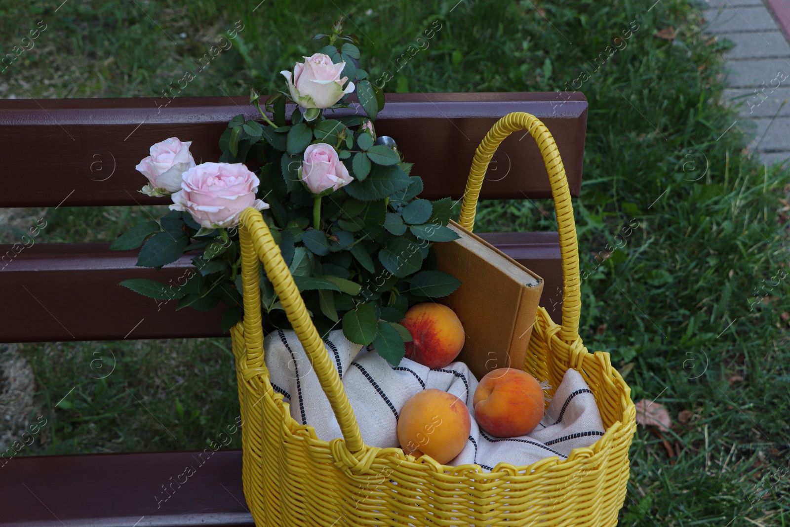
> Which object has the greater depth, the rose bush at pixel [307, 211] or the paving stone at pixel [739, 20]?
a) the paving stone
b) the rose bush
a
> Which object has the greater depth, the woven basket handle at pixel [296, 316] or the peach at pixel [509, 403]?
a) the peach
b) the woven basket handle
a
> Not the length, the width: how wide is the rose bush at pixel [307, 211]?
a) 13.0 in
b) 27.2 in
a
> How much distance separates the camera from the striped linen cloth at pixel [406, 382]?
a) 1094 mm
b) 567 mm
a
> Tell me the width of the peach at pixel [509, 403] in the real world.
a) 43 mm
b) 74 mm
b
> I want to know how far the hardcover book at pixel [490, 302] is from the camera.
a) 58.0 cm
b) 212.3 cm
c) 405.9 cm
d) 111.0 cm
d
